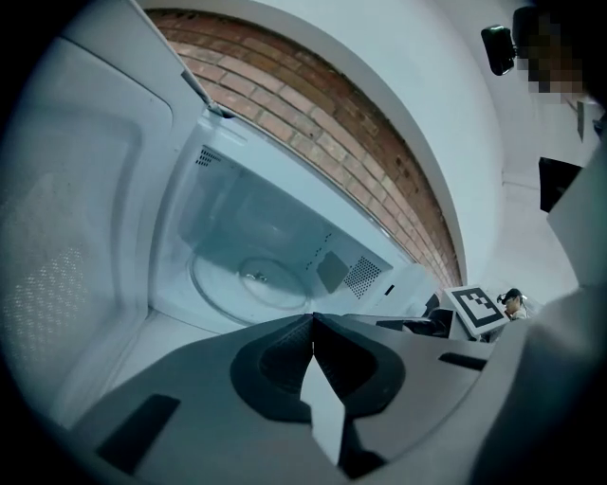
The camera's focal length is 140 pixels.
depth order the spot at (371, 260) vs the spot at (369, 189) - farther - the spot at (369, 189)
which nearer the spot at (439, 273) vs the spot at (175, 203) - the spot at (175, 203)
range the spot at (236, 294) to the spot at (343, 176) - 46.9 cm
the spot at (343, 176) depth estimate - 46.4 cm
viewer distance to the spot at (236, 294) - 22.9 cm
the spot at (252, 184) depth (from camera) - 32.8 cm
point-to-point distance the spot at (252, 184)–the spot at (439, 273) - 150.1 cm
